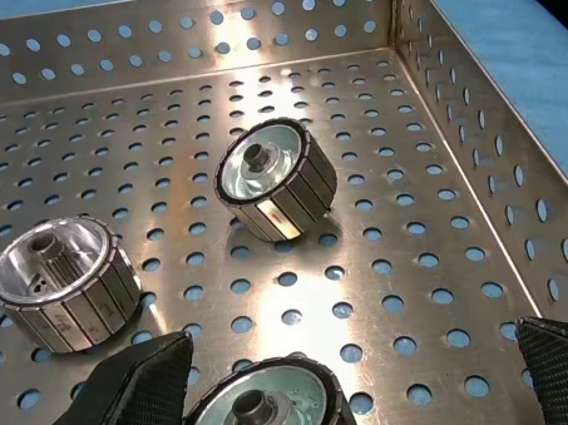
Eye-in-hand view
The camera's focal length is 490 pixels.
Considering only the image's vertical axis, the way the perforated silver steel tray @ <102, 110> lies from the metal roller is up.
For the metal roller to be centred across the width of the image, it must move to the right.
toward the metal roller, the camera-relative depth direction for the perforated silver steel tray @ <102, 110>: closer
